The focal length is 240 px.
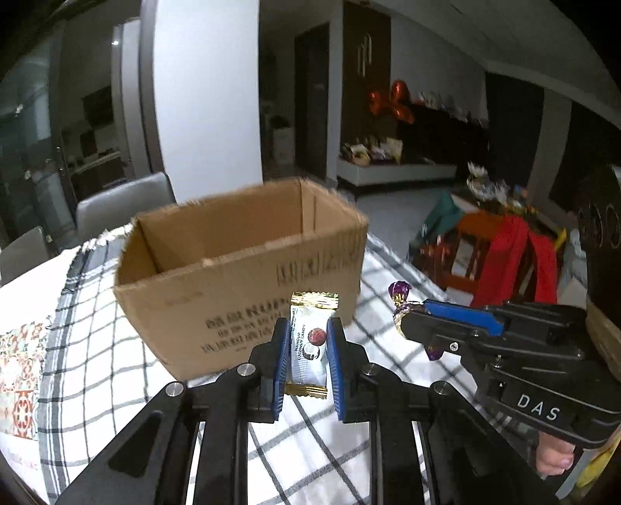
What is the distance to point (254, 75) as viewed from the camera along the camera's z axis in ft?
3.32

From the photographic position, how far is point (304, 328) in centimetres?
12.1

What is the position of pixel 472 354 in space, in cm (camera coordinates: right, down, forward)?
(7.3, 4.0, 8.1)

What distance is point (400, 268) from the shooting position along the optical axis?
39.5cm

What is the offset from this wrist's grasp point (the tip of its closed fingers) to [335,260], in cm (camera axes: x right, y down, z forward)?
(2.6, -3.8, 8.5)

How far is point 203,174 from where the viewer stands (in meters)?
1.24

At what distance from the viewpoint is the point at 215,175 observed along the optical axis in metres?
1.28

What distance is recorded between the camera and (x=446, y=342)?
101 mm

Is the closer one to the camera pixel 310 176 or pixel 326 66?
pixel 326 66

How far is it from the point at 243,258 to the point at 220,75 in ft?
4.41

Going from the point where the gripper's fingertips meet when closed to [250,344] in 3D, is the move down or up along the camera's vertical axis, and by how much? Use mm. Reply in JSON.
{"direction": "down", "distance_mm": 49}

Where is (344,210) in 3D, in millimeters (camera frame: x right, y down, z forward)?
(38, -57, 245)

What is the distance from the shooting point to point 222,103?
1.04 meters

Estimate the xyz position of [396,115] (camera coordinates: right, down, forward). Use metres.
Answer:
(0.944, -1.577, 2.043)

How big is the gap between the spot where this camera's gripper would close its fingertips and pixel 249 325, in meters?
0.10

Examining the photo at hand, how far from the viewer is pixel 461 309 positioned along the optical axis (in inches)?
4.93

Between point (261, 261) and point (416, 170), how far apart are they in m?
2.89

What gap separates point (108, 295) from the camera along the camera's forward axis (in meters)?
0.33

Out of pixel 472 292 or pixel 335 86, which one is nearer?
pixel 472 292

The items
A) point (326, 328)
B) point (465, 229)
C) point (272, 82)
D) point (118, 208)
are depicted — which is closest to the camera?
point (326, 328)

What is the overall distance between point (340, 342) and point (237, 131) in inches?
55.68

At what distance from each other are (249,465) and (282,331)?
6.95 inches

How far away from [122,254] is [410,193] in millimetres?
2993

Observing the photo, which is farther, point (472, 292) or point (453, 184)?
point (453, 184)

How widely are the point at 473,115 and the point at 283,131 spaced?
3321 mm

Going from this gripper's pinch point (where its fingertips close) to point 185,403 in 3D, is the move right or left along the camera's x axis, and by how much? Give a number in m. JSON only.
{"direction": "left", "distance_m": 0.039}

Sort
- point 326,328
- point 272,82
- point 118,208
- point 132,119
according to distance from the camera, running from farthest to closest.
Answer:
1. point 272,82
2. point 132,119
3. point 118,208
4. point 326,328
